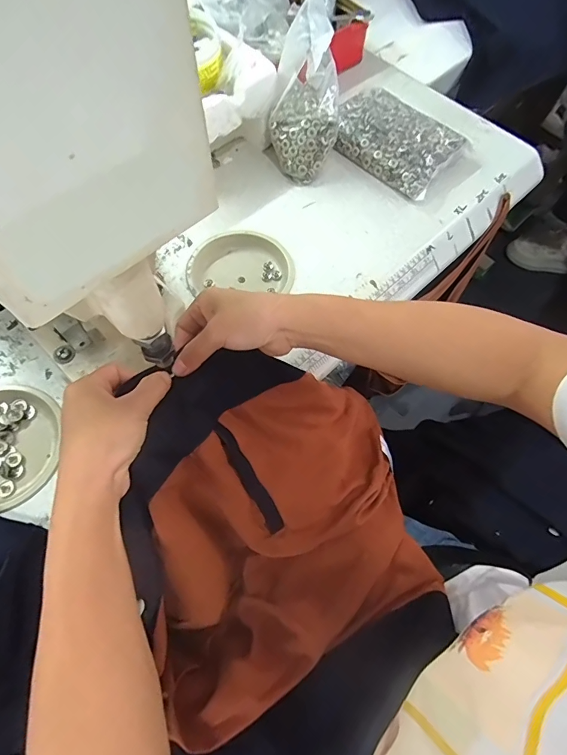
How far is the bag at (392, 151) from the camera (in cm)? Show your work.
Edges: (340, 106), (441, 172)
Physical span ≈ 16.2 cm
Apparent span = √((441 − 340)² + (172 − 106)²) = 121 px
Focal length ≈ 410 px
Distance = focal length × physical span / apparent span = 410 × 16.2 / 121 = 54.9 cm
